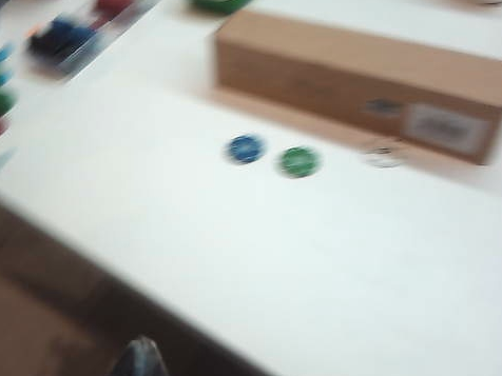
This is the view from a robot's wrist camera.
The green chip at (301,162) is approximately 3.6cm in width.
To grasp the blue chip at (247,147), the gripper must open about 3.5cm.
